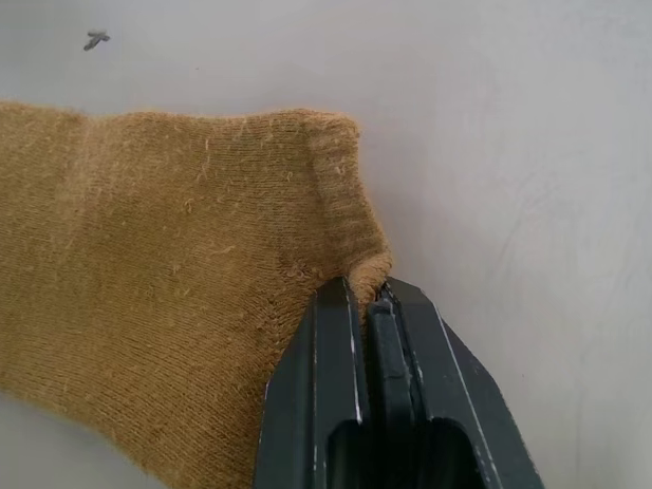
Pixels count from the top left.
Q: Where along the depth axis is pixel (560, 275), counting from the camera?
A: 4 in
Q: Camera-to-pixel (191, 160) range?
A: 4 in
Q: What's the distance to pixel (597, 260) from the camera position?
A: 4 in
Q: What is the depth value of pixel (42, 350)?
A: 4 in
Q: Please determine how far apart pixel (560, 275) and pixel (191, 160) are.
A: 4 in
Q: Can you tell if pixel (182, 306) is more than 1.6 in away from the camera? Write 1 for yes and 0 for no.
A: 1
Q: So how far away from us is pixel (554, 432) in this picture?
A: 4 in
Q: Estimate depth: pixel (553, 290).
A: 4 in
